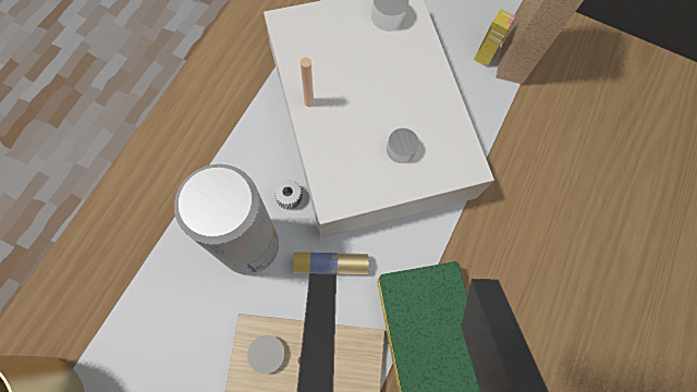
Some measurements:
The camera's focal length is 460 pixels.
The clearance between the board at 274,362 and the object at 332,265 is 3.9 centimeters.
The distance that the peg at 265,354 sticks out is 0.9 centimeters.
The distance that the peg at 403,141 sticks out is 1.6 centimeters.
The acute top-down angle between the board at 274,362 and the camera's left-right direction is 6°.
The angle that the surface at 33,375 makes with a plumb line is 1°.
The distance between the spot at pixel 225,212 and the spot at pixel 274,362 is 14.7 centimeters.
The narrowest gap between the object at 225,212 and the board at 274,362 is 3.3 centimeters.
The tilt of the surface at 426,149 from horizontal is 0°.
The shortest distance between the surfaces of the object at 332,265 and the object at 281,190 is 4.2 centimeters.
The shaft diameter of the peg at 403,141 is 2.6 centimeters.
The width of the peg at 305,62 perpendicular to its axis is 0.9 centimeters.
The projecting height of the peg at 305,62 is 6.1 centimeters.
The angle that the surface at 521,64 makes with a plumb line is 0°.
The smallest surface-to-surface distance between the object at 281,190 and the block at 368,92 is 0.6 centimeters.
